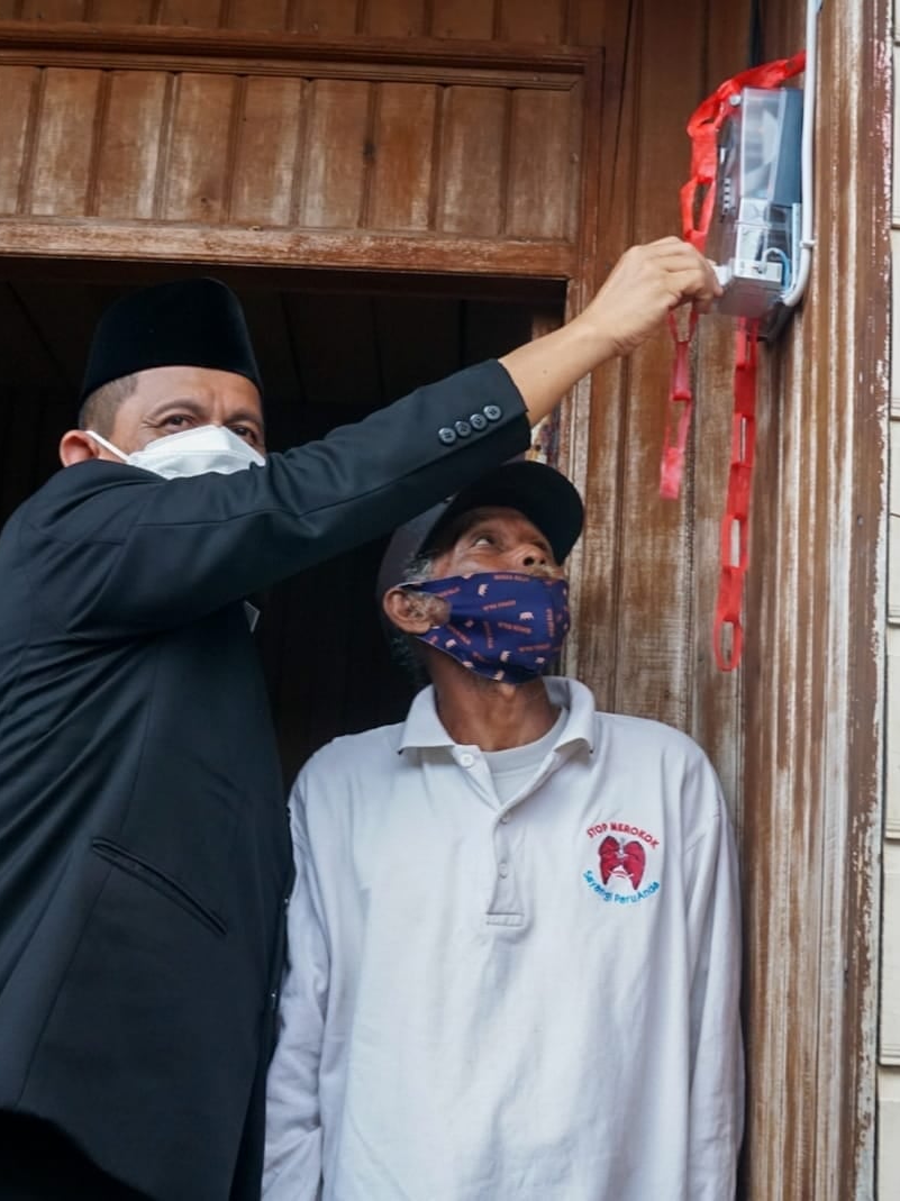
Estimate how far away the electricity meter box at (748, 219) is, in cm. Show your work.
Edge pixels: (769, 88), (746, 319)
Physical size ≈ 29.5 cm
Size in the image = √((769 − 746)² + (319 − 88)²) = 232 px
Focal length ≈ 1700 px
Distance from the camera = focal length × physical size / size in the image = 1700 × 29.5 / 232 = 216.2 cm
